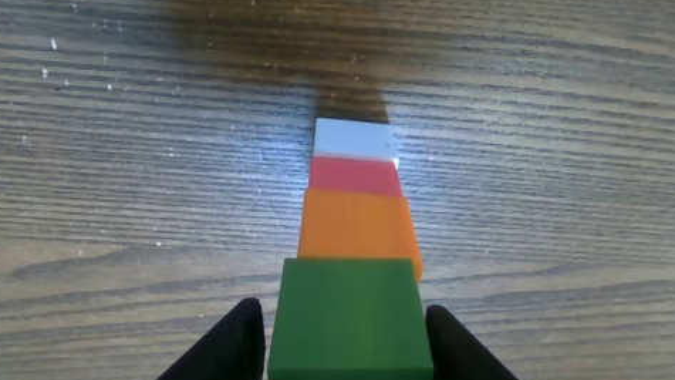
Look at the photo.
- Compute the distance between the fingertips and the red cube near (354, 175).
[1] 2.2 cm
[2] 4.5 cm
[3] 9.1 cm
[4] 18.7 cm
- 2
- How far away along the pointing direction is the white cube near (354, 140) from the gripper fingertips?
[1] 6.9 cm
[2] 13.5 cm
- 1
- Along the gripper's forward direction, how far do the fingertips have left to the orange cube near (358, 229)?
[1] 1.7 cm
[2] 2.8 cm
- 1
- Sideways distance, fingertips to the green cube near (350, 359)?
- Right: 0.2 cm.
